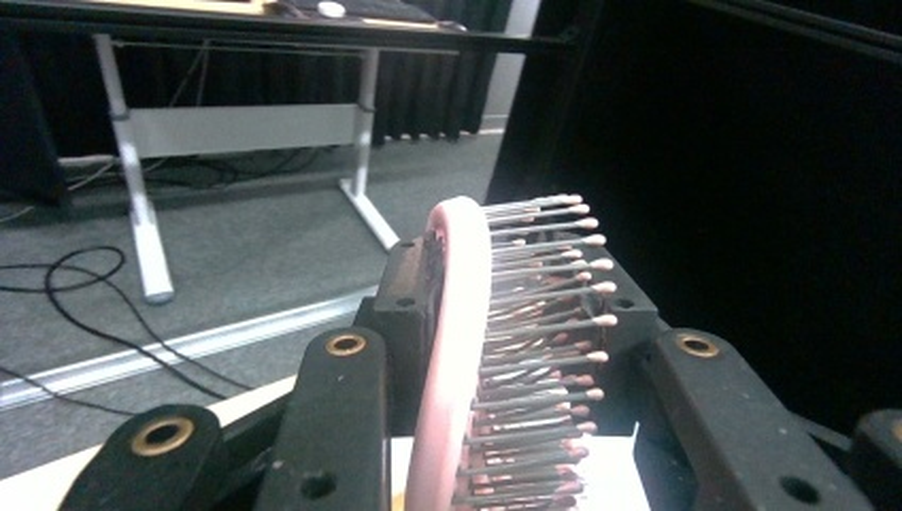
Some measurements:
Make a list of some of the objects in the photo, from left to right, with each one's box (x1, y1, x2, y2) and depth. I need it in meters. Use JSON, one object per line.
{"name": "black desk", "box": [0, 0, 572, 302], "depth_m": 1.352}
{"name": "black curtain", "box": [21, 0, 511, 155], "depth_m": 2.289}
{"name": "black cable", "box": [145, 166, 236, 192], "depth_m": 1.812}
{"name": "black curtain", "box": [489, 0, 902, 432], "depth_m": 1.076}

